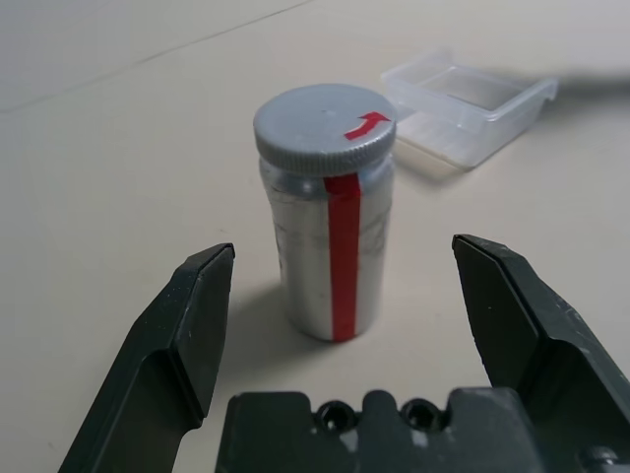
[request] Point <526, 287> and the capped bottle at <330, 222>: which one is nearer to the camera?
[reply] point <526, 287>
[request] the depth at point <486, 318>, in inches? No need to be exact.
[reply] 4in
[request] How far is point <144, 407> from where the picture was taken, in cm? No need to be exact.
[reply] 7cm
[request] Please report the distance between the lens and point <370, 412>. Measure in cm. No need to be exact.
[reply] 6cm
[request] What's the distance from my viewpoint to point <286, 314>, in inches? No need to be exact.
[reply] 9in
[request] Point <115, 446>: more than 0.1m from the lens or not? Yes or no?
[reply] no
